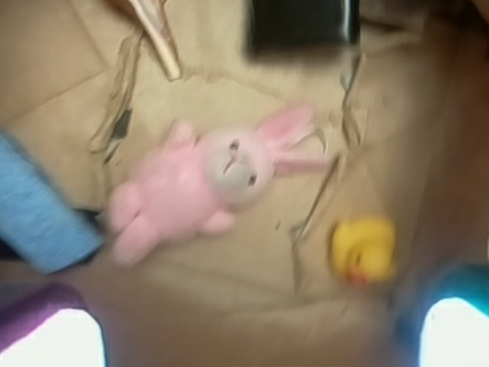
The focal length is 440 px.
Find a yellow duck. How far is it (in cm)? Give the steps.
Location: (361, 243)
Edge pixels: (363, 218), (363, 284)
Apparent span = 284 − 218 = 66 px
Real span ≈ 3.1 cm
Distance from the camera = focal length × real span / apparent span = 440 × 3.1 / 66 = 20.7 cm
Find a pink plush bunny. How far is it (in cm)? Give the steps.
Location: (185, 189)
Edge pixels: (108, 209), (298, 143)
Apparent span = √((298 − 108)² + (209 − 143)²) = 201 px
Real span ≈ 9.0 cm
Distance from the camera = focal length × real span / apparent span = 440 × 9.0 / 201 = 19.7 cm
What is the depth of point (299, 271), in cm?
22.3
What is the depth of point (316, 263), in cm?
22.4
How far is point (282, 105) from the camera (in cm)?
22.0
